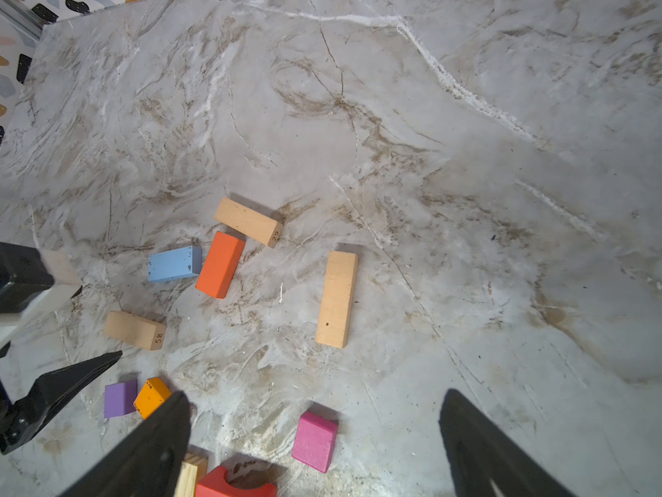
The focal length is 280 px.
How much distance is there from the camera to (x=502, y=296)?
8.69 inches

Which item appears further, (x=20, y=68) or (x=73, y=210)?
(x=20, y=68)

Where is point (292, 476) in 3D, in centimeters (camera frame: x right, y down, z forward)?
(-3.3, 17.8, 23.3)

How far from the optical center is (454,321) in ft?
0.740

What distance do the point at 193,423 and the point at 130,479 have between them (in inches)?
9.77

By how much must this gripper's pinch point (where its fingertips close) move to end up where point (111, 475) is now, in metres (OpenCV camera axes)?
(-0.042, -0.003, -0.036)

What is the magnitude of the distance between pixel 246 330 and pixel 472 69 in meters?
0.314

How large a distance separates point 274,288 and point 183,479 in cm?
17.6

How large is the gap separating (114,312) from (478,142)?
41.5 centimetres

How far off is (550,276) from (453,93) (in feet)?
0.552

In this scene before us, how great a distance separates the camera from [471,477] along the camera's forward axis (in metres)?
0.083

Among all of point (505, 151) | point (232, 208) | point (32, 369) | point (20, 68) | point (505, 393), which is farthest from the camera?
point (20, 68)

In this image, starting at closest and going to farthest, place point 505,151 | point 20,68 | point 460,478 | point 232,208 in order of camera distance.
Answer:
point 460,478
point 505,151
point 232,208
point 20,68

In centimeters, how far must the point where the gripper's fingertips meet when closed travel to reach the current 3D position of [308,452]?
16.0

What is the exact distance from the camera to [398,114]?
27.4 cm

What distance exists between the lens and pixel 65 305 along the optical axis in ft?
1.144

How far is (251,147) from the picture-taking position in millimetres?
316

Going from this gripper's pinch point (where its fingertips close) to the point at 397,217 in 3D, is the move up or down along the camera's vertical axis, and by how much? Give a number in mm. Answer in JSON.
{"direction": "up", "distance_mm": 76}

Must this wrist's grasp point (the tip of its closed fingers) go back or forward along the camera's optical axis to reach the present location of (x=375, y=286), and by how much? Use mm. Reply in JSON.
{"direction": "forward", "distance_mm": 153}

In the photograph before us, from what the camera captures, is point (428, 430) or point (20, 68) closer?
point (428, 430)

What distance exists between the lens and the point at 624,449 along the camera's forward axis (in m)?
0.187

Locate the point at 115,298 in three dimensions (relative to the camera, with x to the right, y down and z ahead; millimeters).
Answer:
(-264, 57, 327)

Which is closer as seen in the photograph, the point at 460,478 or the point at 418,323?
the point at 460,478

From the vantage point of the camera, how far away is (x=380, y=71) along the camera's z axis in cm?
29.0

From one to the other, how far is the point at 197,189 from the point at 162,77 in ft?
0.633

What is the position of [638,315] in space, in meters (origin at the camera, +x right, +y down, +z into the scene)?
(0.204, 0.042, 0.198)

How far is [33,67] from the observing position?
1.632ft
